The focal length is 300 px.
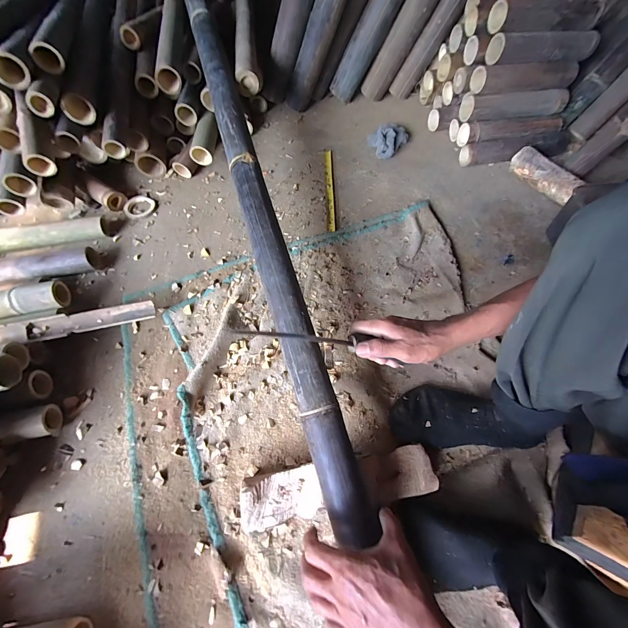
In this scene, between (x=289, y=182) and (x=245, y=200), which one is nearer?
(x=245, y=200)

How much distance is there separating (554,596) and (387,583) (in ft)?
0.467

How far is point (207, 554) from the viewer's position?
0.466 m

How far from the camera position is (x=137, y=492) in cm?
50.4

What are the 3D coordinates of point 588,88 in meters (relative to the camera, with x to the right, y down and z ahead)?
(0.702, -0.578, 0.769)

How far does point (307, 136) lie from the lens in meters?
0.881

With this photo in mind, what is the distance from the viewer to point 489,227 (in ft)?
2.430

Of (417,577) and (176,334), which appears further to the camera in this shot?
(176,334)

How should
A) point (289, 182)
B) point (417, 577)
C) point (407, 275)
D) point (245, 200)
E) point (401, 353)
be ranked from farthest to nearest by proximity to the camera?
point (289, 182), point (407, 275), point (245, 200), point (401, 353), point (417, 577)

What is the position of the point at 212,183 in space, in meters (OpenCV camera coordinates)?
(-0.278, -0.357, 0.820)

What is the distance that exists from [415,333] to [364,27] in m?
0.887

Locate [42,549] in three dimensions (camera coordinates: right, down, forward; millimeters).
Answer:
(-429, 372, 474)

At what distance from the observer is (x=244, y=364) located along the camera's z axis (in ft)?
1.944

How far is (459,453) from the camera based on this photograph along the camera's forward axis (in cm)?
52.4

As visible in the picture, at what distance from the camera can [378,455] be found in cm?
51.7

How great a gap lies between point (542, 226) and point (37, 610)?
47.19 inches

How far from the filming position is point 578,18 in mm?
687

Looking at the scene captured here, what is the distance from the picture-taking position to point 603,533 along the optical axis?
0.387m

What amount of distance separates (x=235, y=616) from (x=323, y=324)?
0.473m

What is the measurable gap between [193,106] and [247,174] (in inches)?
13.31

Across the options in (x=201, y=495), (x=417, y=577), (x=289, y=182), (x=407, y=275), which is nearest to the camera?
(x=417, y=577)

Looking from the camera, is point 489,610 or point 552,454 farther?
point 552,454

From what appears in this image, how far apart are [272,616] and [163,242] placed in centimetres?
74.7
